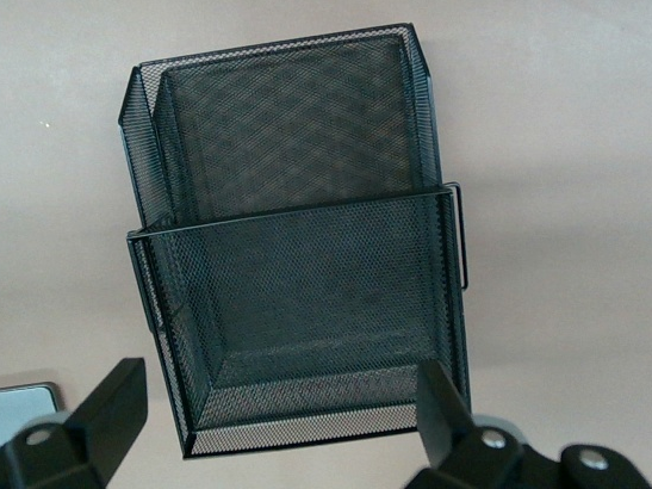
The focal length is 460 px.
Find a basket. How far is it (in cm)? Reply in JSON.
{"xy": [296, 251], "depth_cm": 50.2}
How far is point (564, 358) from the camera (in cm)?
53.1
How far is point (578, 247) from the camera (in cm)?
50.3
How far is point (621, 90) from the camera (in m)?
0.468
